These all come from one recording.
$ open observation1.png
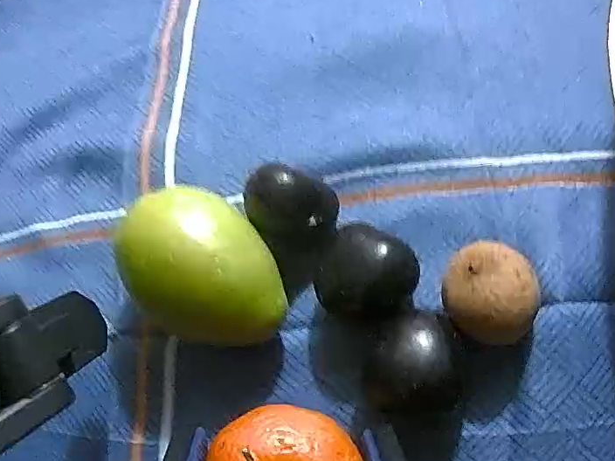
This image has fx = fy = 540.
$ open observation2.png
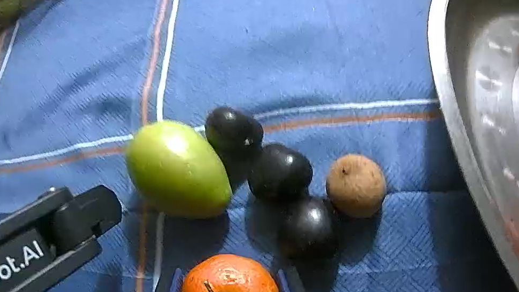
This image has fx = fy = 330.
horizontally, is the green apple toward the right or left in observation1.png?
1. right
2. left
2.
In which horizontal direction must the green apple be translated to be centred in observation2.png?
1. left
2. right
2.
